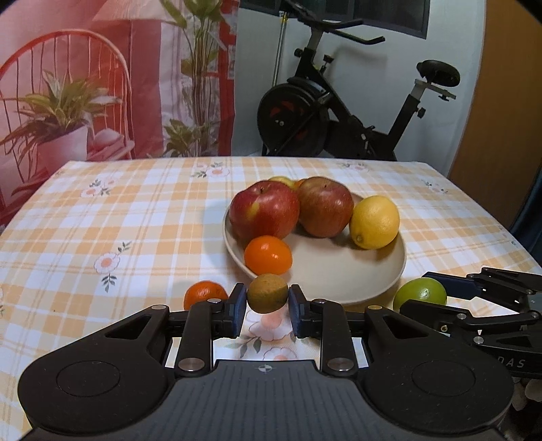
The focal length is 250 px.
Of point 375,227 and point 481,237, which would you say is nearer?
point 375,227

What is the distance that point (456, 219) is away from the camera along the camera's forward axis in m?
0.347

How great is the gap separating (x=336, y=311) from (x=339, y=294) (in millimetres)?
131

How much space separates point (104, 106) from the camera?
19.04 inches

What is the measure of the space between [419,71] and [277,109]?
809 millimetres

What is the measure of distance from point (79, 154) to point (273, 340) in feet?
1.957

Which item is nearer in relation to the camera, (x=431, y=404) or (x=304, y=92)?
(x=431, y=404)

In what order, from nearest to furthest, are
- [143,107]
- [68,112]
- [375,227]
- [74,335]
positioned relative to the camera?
[74,335] < [375,227] < [68,112] < [143,107]

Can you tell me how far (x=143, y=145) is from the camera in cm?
66.7

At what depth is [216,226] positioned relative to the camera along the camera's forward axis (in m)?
0.291

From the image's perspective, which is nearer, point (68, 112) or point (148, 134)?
point (68, 112)

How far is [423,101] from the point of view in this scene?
1.035 m

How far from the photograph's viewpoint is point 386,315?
8.5 cm

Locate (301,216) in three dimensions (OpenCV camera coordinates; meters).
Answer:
(0.038, -0.013, 0.259)

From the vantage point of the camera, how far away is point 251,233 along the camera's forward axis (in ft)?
0.768

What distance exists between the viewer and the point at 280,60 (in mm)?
1426

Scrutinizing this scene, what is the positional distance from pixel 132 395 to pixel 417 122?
1.512m

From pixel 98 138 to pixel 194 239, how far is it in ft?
1.579

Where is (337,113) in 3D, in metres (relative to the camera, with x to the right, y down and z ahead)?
(0.368, -0.589, 1.157)

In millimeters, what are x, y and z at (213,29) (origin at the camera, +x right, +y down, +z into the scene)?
(-179, -701, 668)

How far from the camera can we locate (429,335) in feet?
0.206

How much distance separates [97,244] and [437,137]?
1.496 m

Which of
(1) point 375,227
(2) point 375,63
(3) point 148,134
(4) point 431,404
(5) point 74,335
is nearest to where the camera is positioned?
(4) point 431,404
